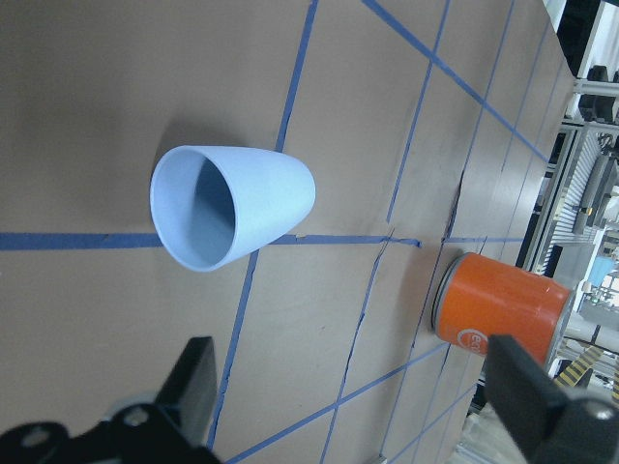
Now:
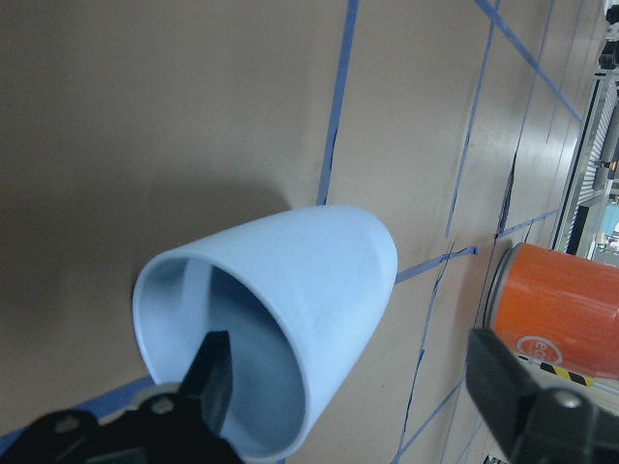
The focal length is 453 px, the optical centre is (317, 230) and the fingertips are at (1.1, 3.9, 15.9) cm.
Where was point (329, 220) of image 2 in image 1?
[272, 158]
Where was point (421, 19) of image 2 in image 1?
[361, 51]
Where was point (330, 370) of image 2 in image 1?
[251, 228]
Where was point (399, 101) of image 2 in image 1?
[342, 104]
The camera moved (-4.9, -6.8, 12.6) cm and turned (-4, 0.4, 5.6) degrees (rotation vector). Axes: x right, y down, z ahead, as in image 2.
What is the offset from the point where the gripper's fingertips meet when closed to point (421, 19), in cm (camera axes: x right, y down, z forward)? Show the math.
Match in image 1: (361, 51)
Lens distortion: small
Corrected for the turn = (361, 51) rotated by (4, -0.4, -5.6) degrees = (339, 10)
Disparity in x = 339 - 421 = -82 px
Pixels from centre = 339 - 317 = 22 px
Depth = (focal length × move right - pixels from centre × move ahead) / disparity = (453 × (-4.9) - 22 × 12.6) / (-82) = (-2219.7 - 277.2) / (-82) = -2496.9 / (-82) = 30.5 cm
Right of the camera = (x - centre x) × depth / focal length = (421 - 317) × 30.5 / 453 = 7.0 cm
Down from the camera = (y - centre y) × depth / focal length = (19 - 230) × 30.5 / 453 = -14.2 cm
Offset = (right, down, depth) - fingertips = (7.0, -14.2, 30.5) - (1.1, 3.9, 15.9) = (5.9, -18.1, 14.6) cm
Between the fingers? no
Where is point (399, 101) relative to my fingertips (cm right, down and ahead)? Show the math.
Match in image 1: (342, 104)
Lens distortion: small
Corrected for the turn = (342, 104) rotated by (4, -0.4, -5.6) degrees = (325, 68)
Disparity in x = 325 - 399 = -74 px
Pixels from centre = 325 - 317 = 8 px
Depth = (focal length × move right - pixels from centre × move ahead) / disparity = (453 × (-4.9) - 8 × 12.6) / (-74) = (-2219.7 - 100.8) / (-74) = -2320.5 / (-74) = 31.4 cm
Right of the camera = (x - centre x) × depth / focal length = (399 - 317) × 31.4 / 453 = 5.7 cm
Down from the camera = (y - centre y) × depth / focal length = (101 - 230) × 31.4 / 453 = -8.9 cm
Offset = (right, down, depth) - fingertips = (5.7, -8.9, 31.4) - (1.1, 3.9, 15.9) = (4.6, -12.8, 15.5) cm
Between the fingers? no
